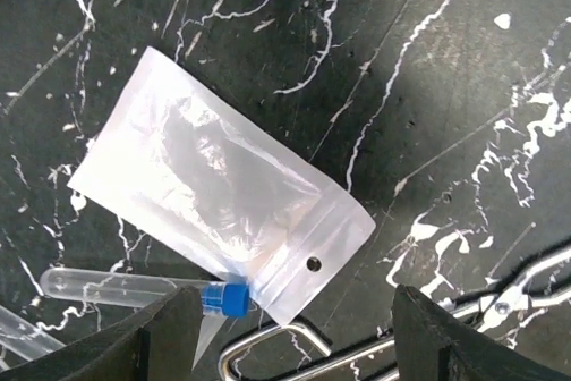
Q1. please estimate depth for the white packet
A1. ~17.2cm

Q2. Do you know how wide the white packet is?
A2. ~5.6cm

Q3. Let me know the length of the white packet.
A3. ~9.6cm

